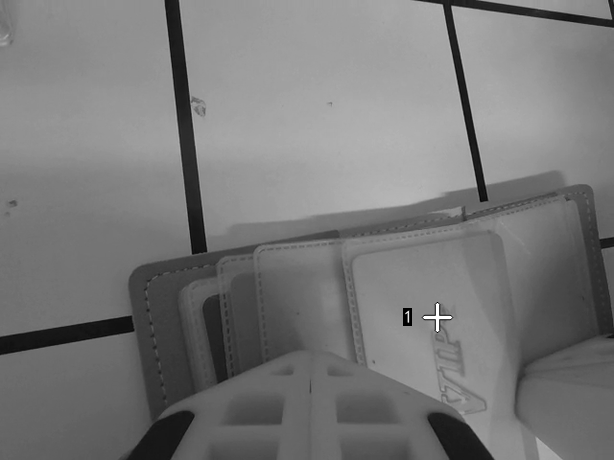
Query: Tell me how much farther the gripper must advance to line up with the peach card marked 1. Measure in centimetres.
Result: 1.5 centimeters
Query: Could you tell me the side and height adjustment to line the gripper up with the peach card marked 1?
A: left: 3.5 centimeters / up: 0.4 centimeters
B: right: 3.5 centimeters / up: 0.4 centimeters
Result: B
